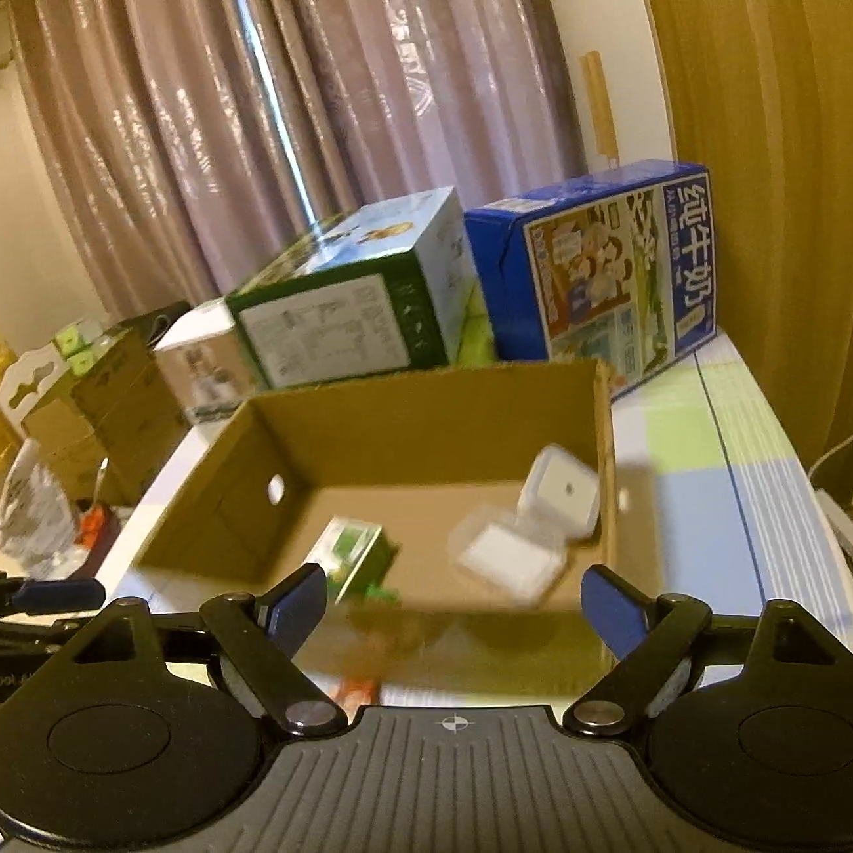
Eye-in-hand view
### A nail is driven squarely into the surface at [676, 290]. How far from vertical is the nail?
about 88 deg

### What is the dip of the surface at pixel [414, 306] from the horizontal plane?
about 89 deg

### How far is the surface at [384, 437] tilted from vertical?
about 0 deg

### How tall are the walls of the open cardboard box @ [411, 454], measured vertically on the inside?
about 12.9cm

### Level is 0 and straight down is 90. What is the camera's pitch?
about 36 deg

